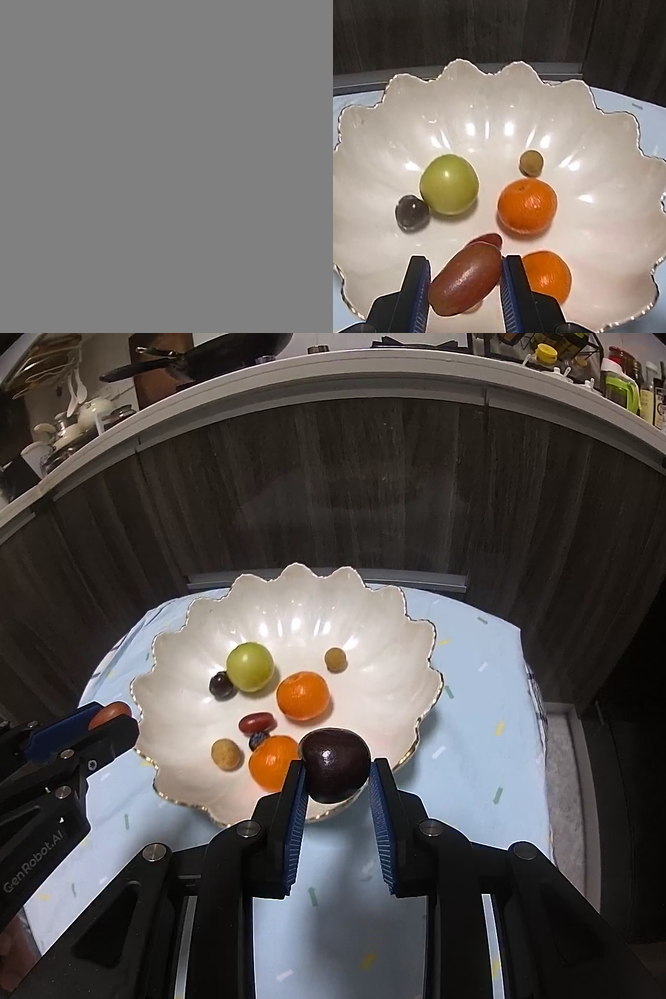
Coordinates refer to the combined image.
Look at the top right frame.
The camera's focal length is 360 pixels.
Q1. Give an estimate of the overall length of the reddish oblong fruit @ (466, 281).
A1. 31 millimetres

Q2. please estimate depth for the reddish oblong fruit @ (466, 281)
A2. 112 millimetres

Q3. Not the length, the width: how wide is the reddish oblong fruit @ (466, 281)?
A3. 17 millimetres

